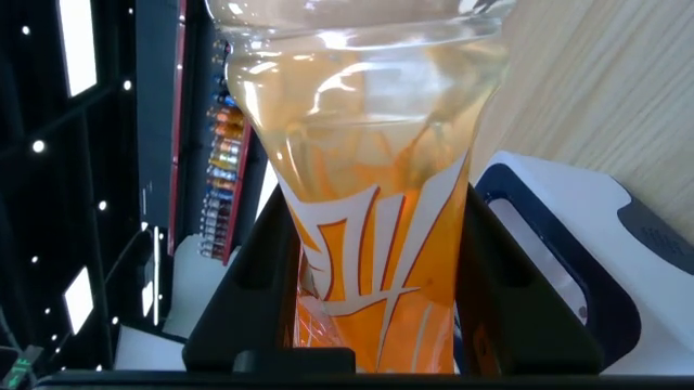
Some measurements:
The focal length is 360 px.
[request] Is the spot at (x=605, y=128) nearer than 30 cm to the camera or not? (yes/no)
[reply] Yes.
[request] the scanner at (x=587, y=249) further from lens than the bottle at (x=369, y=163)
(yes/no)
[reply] Yes.
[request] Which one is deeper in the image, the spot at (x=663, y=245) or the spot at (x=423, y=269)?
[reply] The spot at (x=663, y=245).
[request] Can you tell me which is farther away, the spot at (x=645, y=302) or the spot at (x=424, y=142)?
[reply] The spot at (x=645, y=302).
